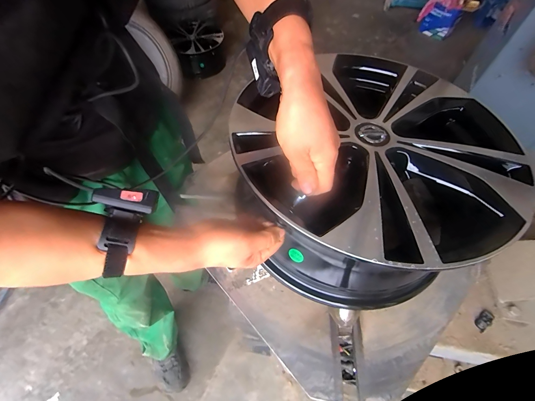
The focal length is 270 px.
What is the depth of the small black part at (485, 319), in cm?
61.6
